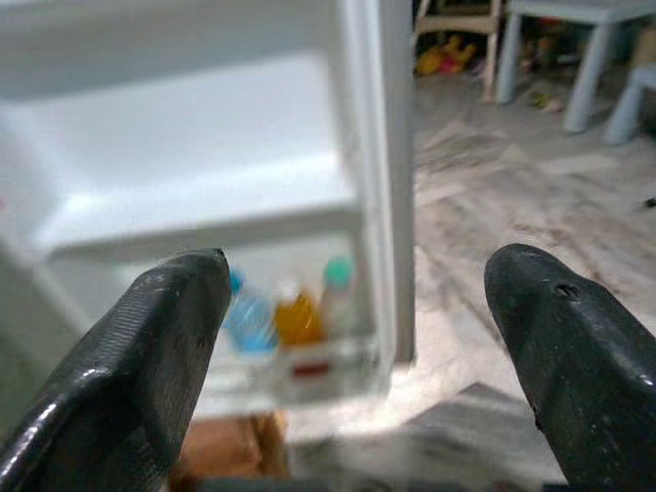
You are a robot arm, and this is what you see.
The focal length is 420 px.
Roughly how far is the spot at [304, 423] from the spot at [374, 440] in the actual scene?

6.1 in.

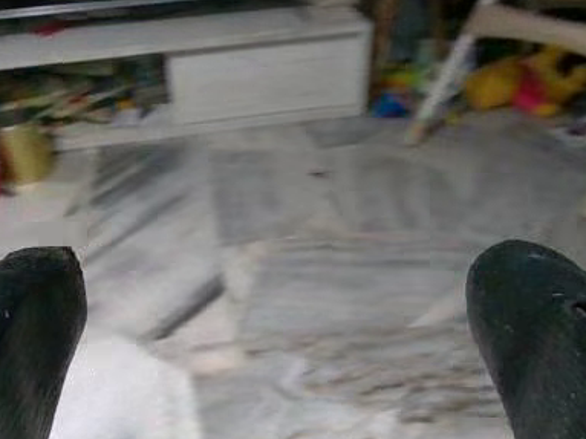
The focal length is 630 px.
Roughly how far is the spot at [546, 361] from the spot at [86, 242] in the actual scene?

55.1 in.

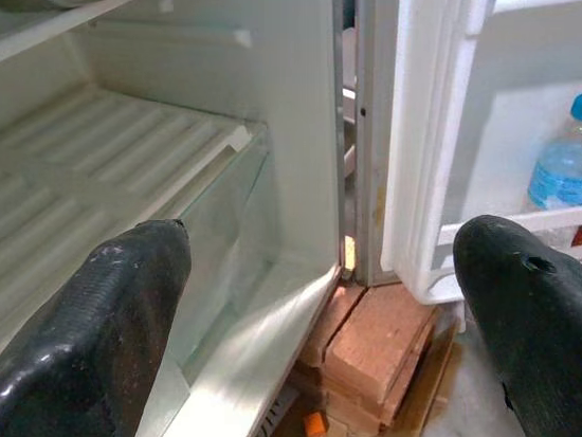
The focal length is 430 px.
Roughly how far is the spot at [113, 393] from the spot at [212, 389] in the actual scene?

18.7 in.

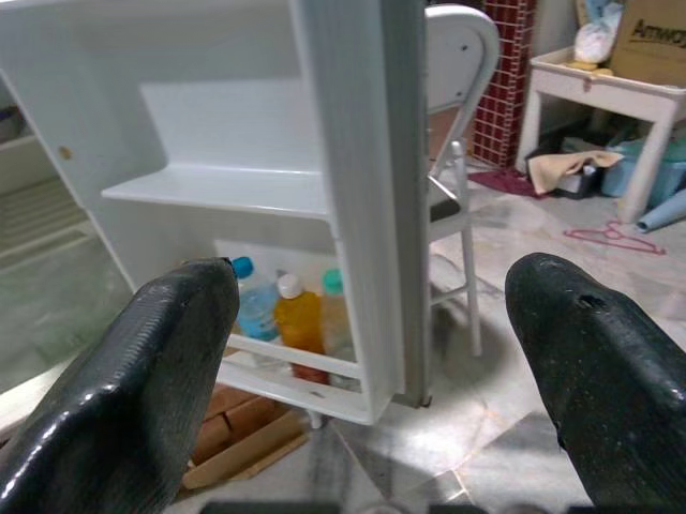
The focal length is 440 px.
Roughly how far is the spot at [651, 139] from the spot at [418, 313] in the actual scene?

41.7 in.

